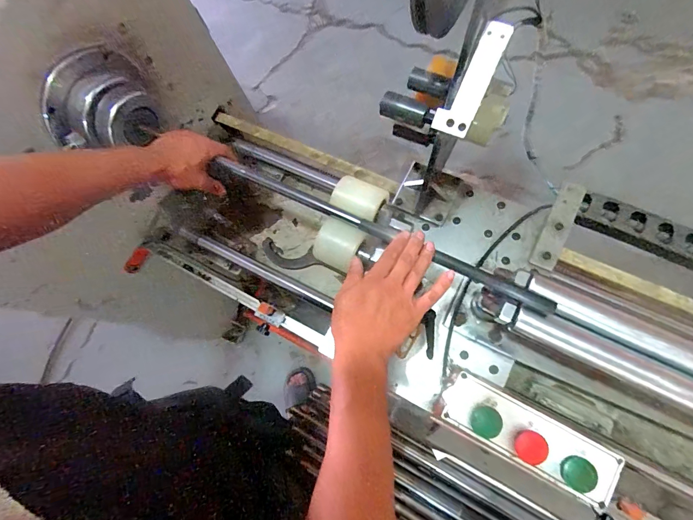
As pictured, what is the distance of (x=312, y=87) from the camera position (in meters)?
1.711

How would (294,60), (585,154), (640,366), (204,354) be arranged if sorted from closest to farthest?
(640,366)
(204,354)
(585,154)
(294,60)

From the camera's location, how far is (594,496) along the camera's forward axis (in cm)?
45.8

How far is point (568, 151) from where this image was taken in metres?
1.536

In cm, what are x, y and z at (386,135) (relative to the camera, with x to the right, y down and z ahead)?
(18.2, -57.1, 168.6)

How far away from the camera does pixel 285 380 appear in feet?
4.392

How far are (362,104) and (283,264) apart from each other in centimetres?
118.2

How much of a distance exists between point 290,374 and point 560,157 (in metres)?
1.392

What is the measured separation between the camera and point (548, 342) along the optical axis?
479 mm

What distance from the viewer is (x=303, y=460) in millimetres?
574

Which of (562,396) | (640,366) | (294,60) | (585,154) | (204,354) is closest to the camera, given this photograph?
(640,366)

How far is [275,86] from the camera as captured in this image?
1.718 m

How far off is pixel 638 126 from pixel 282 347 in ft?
5.706

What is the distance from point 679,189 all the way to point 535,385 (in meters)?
1.503

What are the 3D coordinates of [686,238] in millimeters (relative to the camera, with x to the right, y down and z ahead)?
(581, -36, 631)

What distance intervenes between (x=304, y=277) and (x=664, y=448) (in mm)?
705

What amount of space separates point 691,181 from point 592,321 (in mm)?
1619

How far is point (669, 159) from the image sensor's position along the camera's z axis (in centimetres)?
156.6

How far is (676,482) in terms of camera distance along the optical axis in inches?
22.38

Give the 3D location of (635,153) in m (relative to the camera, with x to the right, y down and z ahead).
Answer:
(1.252, -0.460, 1.598)

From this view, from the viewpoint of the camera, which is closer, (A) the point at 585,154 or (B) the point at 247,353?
(B) the point at 247,353

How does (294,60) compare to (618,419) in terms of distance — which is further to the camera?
(294,60)

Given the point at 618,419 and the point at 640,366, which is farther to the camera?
the point at 618,419
